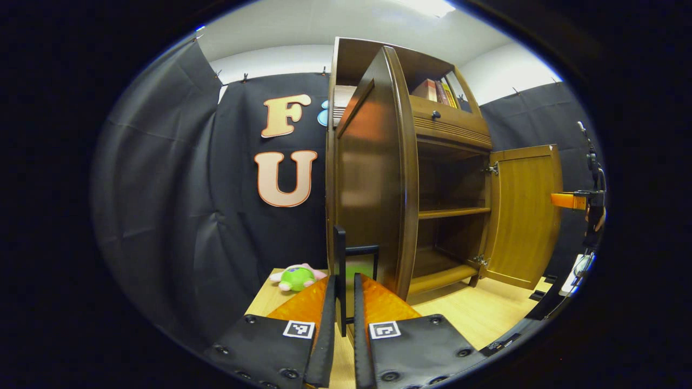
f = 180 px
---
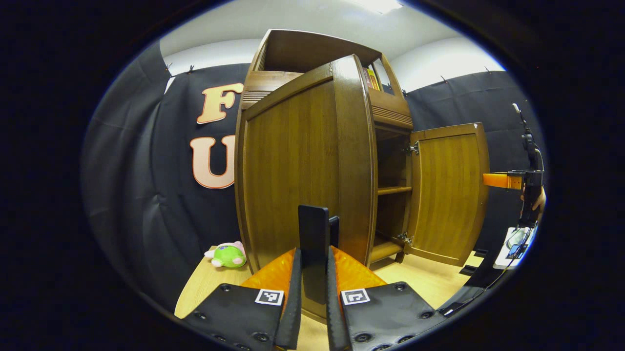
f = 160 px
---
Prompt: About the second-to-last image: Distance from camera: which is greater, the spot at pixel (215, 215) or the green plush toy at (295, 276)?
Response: The spot at pixel (215, 215).

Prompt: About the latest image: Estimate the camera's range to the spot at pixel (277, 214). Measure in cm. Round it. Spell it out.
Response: Twenty-five centimetres.

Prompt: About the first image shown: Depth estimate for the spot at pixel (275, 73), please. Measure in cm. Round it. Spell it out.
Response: Eighty-eight centimetres.

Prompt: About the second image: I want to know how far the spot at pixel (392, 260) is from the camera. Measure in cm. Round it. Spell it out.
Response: Fifty-five centimetres.

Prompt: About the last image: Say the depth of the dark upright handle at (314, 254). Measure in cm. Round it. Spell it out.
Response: Eleven centimetres.

